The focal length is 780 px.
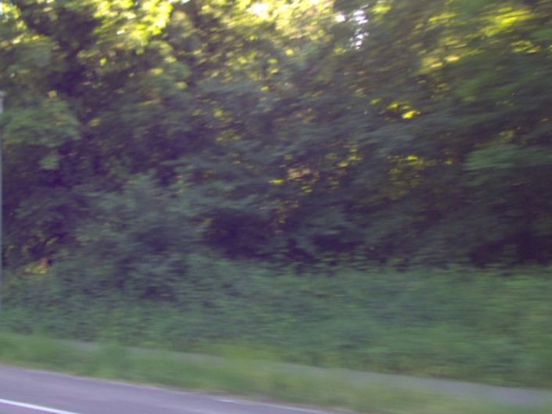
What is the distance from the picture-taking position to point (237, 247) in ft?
66.3

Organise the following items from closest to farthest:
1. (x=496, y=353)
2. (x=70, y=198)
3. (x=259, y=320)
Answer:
(x=496, y=353), (x=259, y=320), (x=70, y=198)

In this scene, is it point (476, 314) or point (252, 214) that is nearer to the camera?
point (476, 314)

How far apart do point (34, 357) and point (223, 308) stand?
171 inches

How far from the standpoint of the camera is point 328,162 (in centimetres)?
1833

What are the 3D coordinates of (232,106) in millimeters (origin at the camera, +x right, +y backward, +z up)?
(-1079, -19192, 2357)

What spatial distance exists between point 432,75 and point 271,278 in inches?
232

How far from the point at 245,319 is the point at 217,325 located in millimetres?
510

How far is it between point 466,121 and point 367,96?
9.87 feet

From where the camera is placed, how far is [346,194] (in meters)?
18.8

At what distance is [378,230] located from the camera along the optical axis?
58.3 ft

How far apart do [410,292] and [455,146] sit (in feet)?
14.8

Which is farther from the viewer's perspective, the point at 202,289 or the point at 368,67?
the point at 368,67

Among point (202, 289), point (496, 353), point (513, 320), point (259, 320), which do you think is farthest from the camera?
point (202, 289)

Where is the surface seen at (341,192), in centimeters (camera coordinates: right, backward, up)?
(145, -1898, 32)

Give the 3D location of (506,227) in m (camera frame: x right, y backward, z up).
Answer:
(4.55, -17.16, -0.43)

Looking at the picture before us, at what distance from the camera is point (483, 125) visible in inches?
685

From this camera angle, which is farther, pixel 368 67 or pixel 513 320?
pixel 368 67

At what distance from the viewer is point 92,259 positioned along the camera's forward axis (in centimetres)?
1728

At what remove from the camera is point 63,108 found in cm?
1708

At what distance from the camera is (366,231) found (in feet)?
61.3

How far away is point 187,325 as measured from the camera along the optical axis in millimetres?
14171

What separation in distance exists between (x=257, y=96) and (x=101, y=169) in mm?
6902
